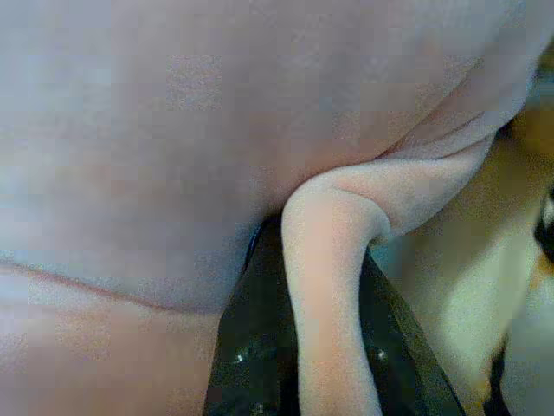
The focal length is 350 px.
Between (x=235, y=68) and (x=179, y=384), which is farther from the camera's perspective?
(x=179, y=384)

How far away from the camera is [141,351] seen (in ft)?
0.251

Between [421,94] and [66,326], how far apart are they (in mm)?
85

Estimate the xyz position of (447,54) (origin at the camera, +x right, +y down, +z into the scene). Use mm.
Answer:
(31, -28, 64)

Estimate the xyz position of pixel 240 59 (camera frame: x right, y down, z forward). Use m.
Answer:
(-0.006, -0.023, 0.056)

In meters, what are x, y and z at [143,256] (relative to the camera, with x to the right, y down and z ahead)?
(-0.027, 0.011, 0.072)

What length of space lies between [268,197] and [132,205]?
27mm

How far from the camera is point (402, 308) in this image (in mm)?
62

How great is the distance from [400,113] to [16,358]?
89 millimetres

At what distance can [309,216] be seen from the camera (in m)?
0.068

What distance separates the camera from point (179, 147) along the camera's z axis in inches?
2.40

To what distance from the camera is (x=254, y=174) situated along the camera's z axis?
0.070 meters

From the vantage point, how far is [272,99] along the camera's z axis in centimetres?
6.1

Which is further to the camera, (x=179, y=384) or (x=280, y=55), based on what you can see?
(x=179, y=384)

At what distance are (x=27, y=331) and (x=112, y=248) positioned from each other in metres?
0.024

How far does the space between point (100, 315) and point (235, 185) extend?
1.56 inches

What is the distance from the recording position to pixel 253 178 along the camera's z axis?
0.070 metres

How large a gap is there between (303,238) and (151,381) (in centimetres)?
4.6

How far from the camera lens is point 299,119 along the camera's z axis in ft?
0.212

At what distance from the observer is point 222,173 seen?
0.067 m

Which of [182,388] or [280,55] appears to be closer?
[280,55]
